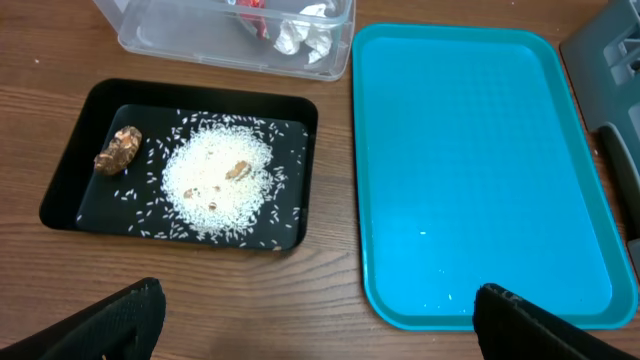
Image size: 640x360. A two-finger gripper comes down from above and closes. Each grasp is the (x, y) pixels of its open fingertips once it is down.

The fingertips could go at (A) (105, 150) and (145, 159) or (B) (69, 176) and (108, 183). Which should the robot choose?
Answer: A

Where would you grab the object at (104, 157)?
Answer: [[110, 188], [133, 121]]

